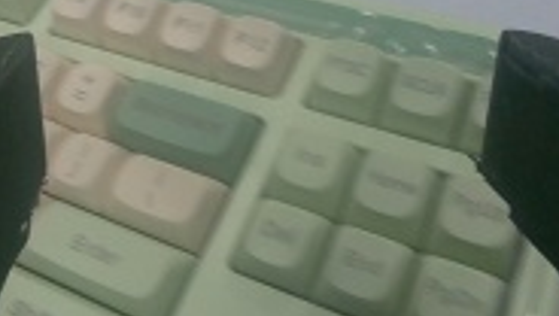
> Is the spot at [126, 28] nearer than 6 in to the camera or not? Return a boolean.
False
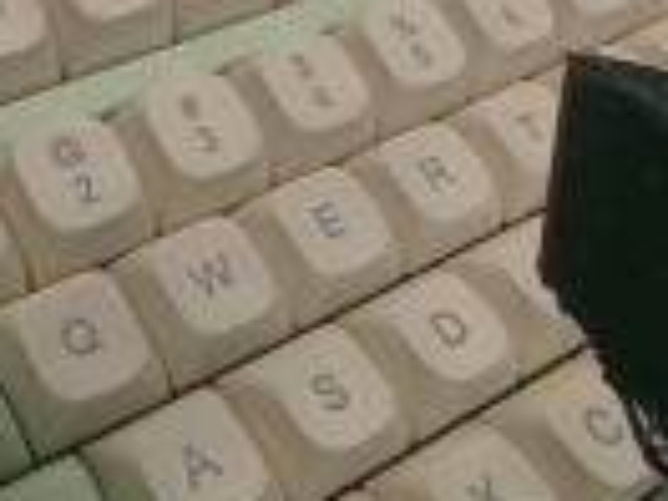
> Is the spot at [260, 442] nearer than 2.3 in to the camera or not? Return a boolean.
False
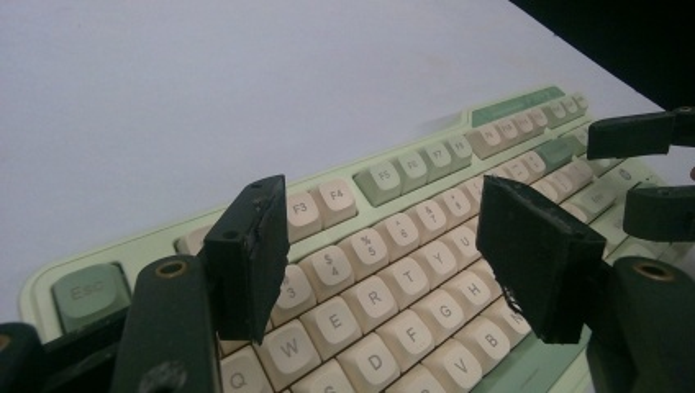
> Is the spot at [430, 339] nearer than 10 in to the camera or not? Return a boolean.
True
